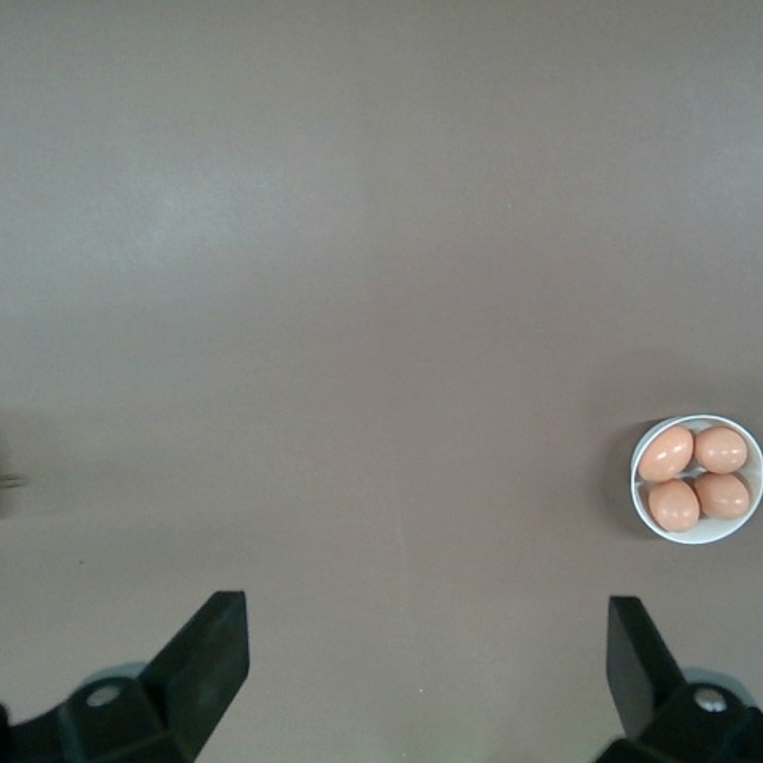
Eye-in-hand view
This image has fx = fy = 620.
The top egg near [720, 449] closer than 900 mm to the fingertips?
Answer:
yes
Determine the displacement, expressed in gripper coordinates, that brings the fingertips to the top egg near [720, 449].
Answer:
229 mm right, 39 mm down, 362 mm forward
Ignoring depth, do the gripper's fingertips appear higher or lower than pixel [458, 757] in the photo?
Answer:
higher
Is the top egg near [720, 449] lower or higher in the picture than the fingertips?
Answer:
higher
